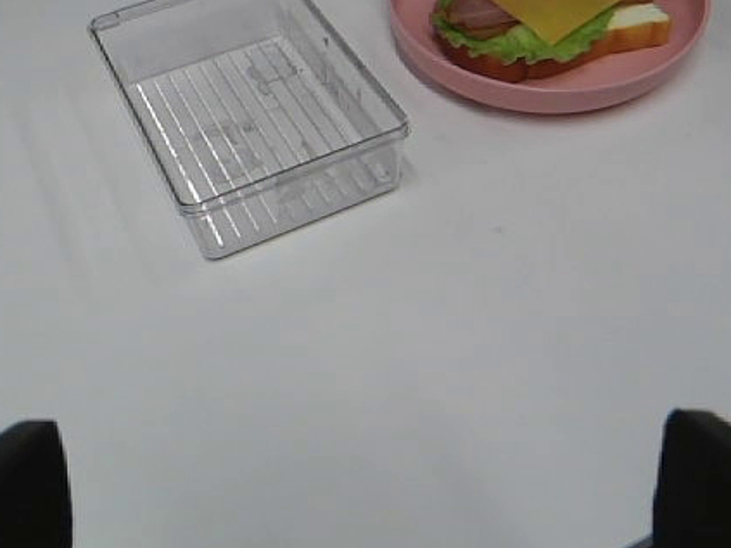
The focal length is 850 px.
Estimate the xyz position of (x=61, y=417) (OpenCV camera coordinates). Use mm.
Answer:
(-145, 68, 410)

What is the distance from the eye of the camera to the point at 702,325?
0.427 metres

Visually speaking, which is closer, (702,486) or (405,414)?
(702,486)

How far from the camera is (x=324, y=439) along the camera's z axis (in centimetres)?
39.6

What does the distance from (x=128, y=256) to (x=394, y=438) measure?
0.607ft

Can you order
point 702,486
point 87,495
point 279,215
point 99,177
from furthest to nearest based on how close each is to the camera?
point 99,177, point 279,215, point 87,495, point 702,486

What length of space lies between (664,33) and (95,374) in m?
0.405

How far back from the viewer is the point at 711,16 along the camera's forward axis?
1.920 ft

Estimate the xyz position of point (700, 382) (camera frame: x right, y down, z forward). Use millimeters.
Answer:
(158, 51, 407)

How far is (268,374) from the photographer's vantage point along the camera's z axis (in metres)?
0.420

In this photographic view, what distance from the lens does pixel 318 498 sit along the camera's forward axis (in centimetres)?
37.8

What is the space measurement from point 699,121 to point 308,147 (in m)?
0.238

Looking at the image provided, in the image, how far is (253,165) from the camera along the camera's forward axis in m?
0.513

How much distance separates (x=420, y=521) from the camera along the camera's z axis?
370 millimetres

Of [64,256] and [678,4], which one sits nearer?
[64,256]

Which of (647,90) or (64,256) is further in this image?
(647,90)

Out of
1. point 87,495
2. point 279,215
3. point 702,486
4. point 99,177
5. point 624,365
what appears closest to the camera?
point 702,486

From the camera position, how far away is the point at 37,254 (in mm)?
476

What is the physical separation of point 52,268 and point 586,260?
0.290 meters

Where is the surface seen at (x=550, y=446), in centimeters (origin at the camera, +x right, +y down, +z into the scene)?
(8.4, 7.8, 38.9)

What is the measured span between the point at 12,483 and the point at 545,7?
50.2 centimetres

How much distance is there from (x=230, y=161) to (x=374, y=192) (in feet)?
0.308

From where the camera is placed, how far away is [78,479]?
0.389 metres
